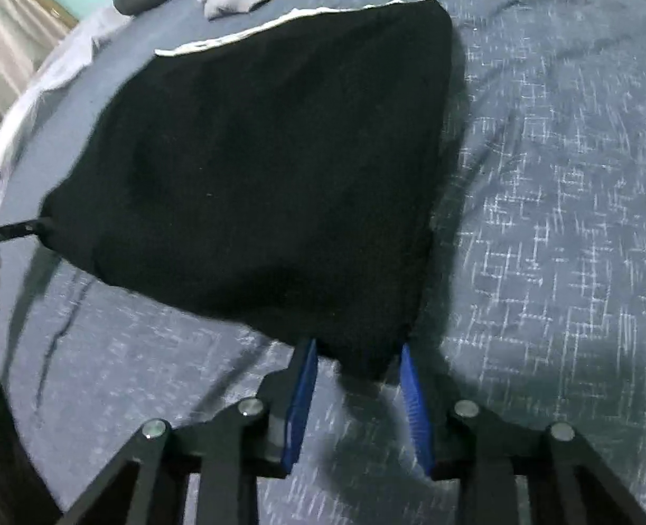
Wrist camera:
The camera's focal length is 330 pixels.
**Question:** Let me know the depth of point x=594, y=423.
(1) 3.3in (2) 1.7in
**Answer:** (1)

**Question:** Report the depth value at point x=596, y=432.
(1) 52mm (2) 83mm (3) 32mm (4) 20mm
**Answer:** (2)

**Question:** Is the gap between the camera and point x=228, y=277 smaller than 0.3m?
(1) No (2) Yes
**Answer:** (2)

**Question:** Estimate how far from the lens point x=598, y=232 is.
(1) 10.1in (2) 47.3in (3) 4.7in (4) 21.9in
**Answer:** (3)

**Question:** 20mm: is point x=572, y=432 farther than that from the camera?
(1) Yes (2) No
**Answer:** (1)

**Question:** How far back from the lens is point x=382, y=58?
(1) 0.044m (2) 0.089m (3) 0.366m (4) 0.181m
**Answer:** (4)

